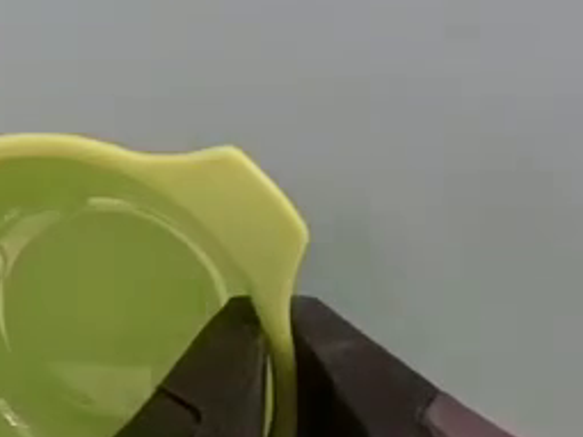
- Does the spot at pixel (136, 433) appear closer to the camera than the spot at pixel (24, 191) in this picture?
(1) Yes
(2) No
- 1
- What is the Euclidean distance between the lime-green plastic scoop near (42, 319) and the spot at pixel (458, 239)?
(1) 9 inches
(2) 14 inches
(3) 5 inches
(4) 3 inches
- 4
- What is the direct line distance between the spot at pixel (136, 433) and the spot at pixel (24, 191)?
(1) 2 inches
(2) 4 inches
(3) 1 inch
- 1
